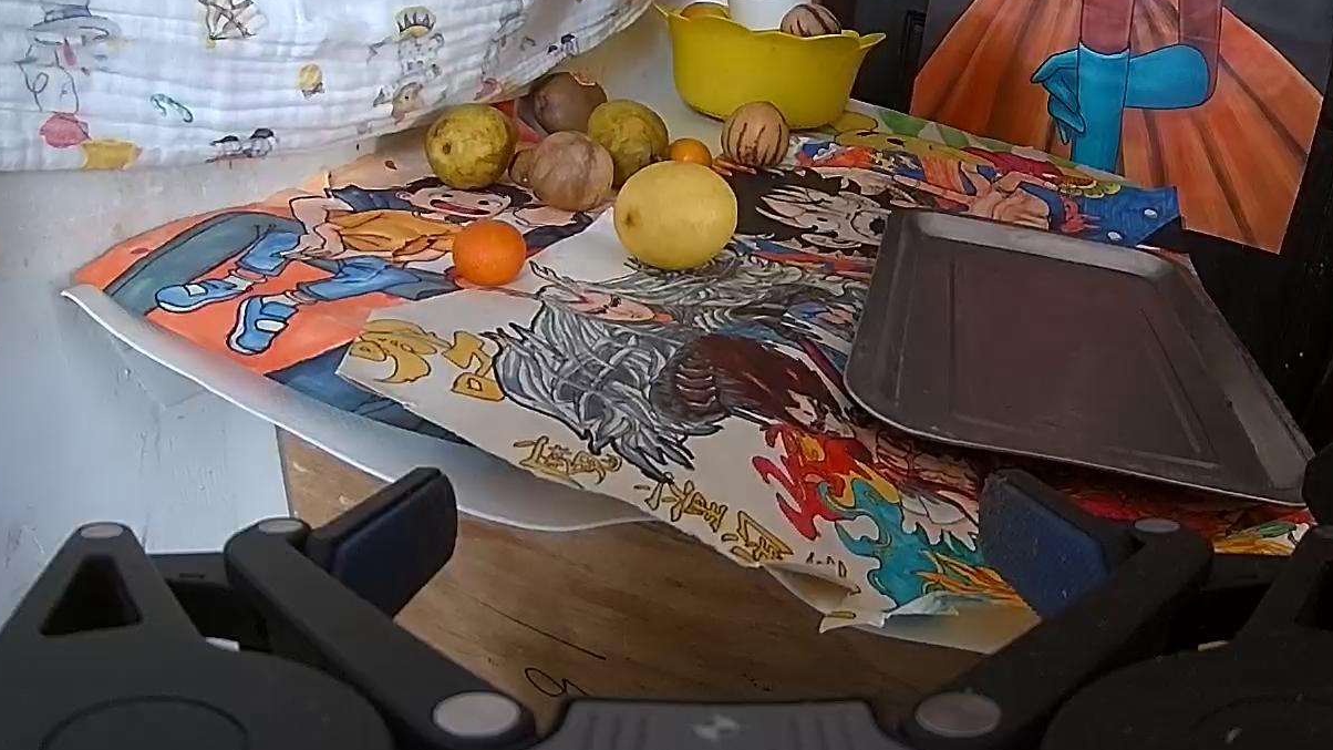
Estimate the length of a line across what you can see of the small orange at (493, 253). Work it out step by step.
Real size ~ 3.3 cm
Edge pixels: (452, 253), (526, 253)
Size in pixels = 526 - 452 = 74 px
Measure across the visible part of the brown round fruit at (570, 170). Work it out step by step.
Real size ~ 4.5 cm
Edge pixels: (561, 210), (579, 133)
Size in pixels = sqrt((579 - 561)**2 + (210 - 133)**2) = 79 px
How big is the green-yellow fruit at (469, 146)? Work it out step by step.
Real size ~ 4.9 cm
Edge pixels: (469, 105), (469, 188)
Size in pixels = 188 - 105 = 83 px
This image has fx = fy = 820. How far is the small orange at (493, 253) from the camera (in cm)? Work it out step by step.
Distance = focal length * real size / size in pixels = 820 * 3.3 / 74 = 36.6 cm
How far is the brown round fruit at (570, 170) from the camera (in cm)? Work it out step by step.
Distance = focal length * real size / size in pixels = 820 * 4.5 / 79 = 46.7 cm
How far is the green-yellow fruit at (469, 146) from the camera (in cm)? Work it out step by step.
Distance = focal length * real size / size in pixels = 820 * 4.9 / 83 = 48.4 cm
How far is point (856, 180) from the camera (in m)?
0.63
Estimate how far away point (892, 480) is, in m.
0.26
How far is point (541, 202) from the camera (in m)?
0.47
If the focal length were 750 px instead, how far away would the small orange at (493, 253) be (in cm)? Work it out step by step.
Distance = focal length * real size / size in pixels = 750 * 3.3 / 74 = 33.4 cm
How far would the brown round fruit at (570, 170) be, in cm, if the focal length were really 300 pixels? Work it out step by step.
Distance = focal length * real size / size in pixels = 300 * 4.5 / 79 = 17.1 cm
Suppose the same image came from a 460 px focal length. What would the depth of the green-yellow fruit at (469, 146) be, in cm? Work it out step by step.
Distance = focal length * real size / size in pixels = 460 * 4.9 / 83 = 27.2 cm
